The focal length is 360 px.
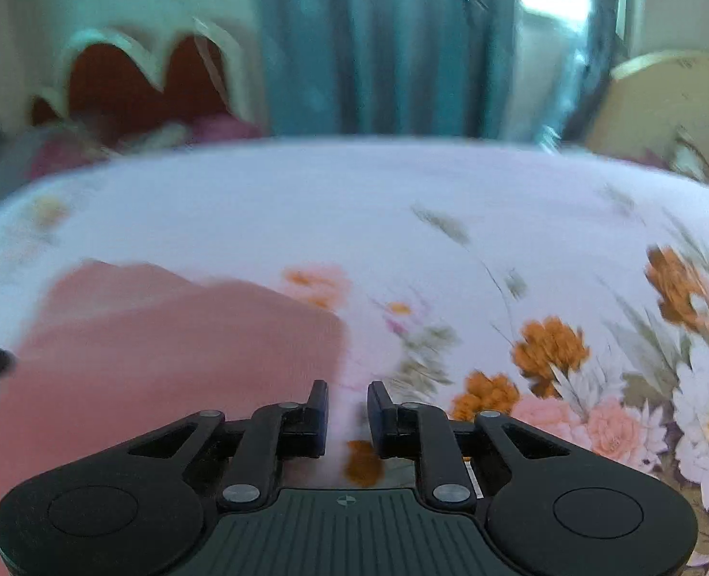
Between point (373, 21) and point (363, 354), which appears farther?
point (373, 21)

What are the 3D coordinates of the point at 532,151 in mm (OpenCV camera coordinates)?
(230, -179, 400)

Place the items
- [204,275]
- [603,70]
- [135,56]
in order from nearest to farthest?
[204,275] < [603,70] < [135,56]

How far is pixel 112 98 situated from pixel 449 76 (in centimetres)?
137.1

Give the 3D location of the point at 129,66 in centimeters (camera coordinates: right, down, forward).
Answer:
(-91.4, -93.0, 105.0)

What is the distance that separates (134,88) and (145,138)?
242 millimetres

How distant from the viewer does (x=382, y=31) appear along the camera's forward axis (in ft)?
3.050

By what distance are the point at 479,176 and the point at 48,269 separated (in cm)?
49.1

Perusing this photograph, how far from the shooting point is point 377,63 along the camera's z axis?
101.0cm

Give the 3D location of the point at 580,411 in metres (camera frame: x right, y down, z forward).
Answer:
(0.131, 0.069, 0.168)

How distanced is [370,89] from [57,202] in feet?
3.273

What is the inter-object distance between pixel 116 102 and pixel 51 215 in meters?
1.186

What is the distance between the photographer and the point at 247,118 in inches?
48.59

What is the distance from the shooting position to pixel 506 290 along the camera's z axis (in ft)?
0.774

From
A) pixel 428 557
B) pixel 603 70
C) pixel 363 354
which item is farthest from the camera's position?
pixel 603 70

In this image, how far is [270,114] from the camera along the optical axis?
1181 mm

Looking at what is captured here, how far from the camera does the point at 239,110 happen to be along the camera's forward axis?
1211mm

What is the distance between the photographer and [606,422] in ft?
0.526

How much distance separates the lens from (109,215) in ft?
1.167

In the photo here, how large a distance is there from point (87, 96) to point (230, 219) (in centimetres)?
158.2

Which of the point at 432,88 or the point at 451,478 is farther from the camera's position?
the point at 432,88

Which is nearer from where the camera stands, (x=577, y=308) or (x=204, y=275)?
(x=577, y=308)

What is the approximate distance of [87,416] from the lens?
0.136 meters
